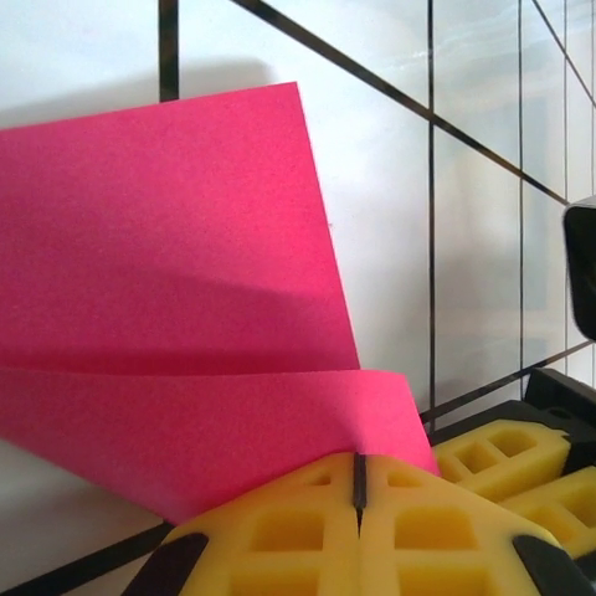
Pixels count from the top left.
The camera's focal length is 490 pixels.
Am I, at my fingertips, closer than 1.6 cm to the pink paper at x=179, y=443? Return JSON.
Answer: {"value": false}
